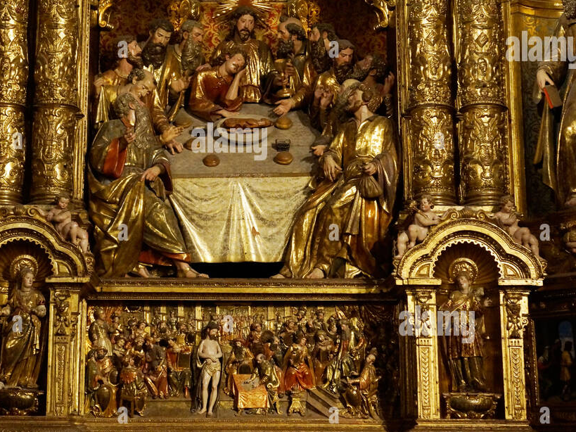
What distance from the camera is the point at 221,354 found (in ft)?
50.1

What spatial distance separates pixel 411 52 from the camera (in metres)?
16.2

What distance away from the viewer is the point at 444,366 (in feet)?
48.6

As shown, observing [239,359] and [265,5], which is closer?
[239,359]

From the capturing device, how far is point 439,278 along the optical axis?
49.0 ft

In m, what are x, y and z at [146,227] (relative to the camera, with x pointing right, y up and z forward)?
(-1.63, -0.13, 15.93)

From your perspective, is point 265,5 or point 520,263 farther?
point 265,5

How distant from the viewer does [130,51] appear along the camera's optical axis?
670 inches

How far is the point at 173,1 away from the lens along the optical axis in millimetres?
18126

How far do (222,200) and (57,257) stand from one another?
95.6 inches

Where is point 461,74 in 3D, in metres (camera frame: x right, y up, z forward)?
(1.99, 1.62, 15.99)

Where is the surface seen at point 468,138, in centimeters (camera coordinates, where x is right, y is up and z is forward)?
(204, 87, 1576)

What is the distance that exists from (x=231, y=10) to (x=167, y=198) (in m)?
3.21

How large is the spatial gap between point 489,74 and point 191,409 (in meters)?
5.06

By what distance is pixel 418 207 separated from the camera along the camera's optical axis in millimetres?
15391

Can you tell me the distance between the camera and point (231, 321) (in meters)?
15.5

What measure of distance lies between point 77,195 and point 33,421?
2.79m

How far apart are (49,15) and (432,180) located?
478 cm

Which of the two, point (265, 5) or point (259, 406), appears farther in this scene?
point (265, 5)

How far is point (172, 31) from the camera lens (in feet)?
57.6

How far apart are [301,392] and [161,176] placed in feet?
10.0
